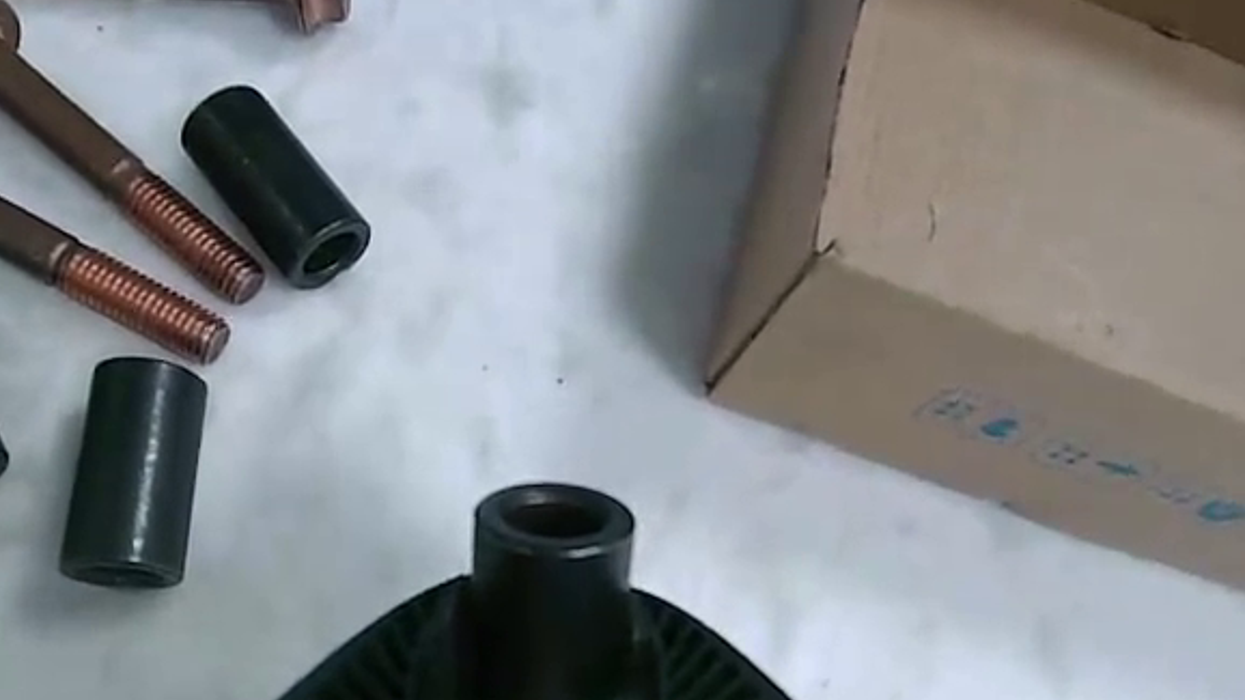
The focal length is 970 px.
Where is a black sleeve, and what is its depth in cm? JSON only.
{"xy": [552, 591], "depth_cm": 11.2}
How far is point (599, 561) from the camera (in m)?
0.11
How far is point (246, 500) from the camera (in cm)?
15.8
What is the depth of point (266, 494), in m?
0.16
